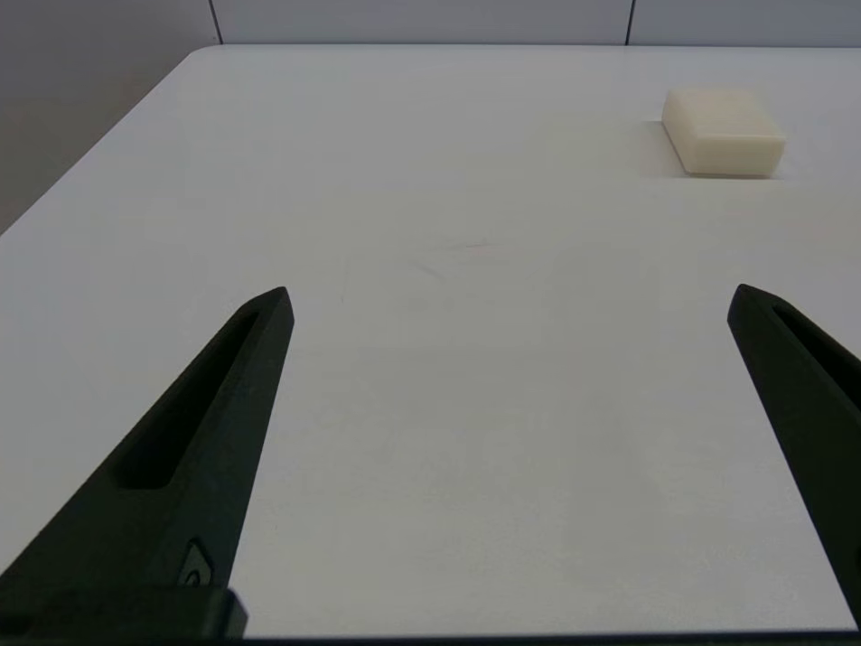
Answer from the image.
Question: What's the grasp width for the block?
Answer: 7.7 centimetres

